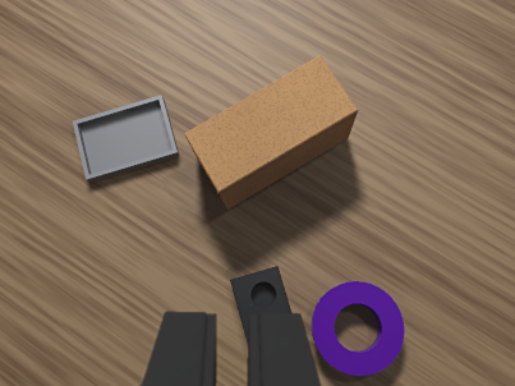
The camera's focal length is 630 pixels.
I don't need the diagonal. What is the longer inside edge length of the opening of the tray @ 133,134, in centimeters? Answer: 6.6 centimeters.
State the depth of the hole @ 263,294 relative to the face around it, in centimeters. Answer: 0.9 centimeters.
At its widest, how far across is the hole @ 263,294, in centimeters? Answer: 1.8 centimeters.
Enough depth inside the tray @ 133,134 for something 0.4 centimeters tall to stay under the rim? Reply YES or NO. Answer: YES.
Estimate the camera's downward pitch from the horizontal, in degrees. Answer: 79 deg.
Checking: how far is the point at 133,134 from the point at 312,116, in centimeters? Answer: 15.0 centimeters.
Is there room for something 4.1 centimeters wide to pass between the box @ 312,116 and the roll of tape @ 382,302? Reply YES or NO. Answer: YES.
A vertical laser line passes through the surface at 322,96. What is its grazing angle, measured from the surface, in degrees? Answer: 90 deg.
